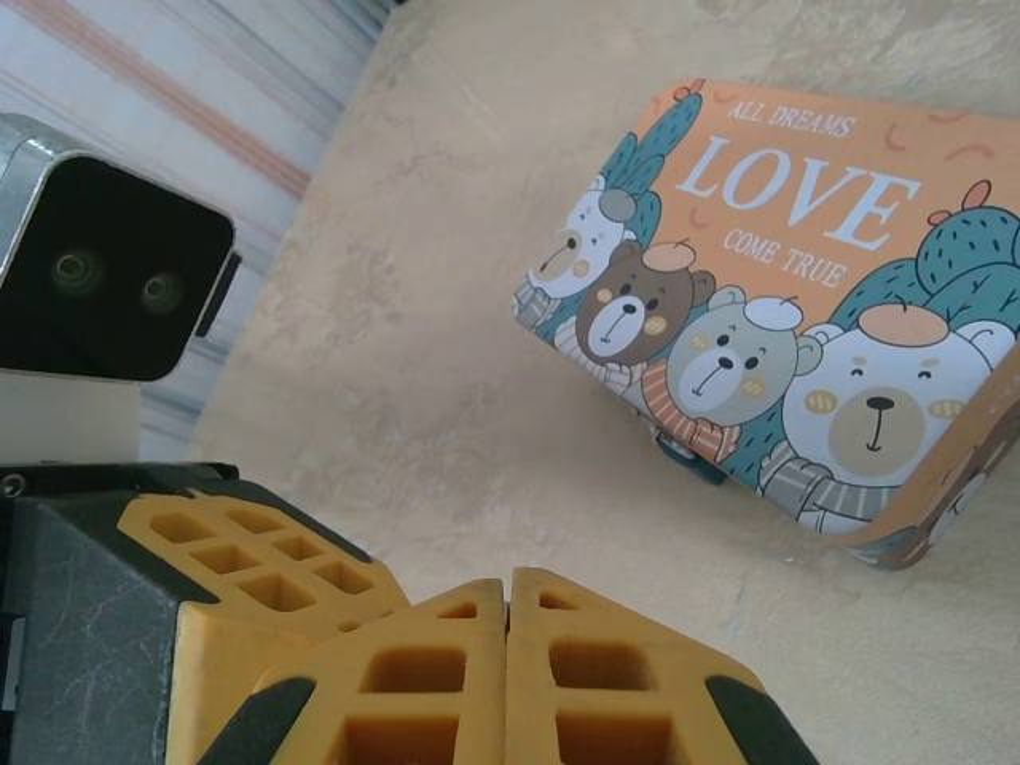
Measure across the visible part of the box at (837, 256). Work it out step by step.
True span ~ 12.9 cm
Opposite edges: (705, 458), (934, 109)
Apparent span = sqrt((934 - 705)**2 + (458 - 109)**2) = 417 px
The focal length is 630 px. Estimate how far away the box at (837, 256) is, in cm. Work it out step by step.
Depth = focal length * true span / apparent span = 630 * 12.9 / 417 = 19.5 cm
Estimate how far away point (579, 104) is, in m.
0.437
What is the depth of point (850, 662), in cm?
21.3
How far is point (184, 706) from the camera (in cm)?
8.5
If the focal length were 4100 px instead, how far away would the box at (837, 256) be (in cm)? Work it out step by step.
Depth = focal length * true span / apparent span = 4100 * 12.9 / 417 = 126.8 cm
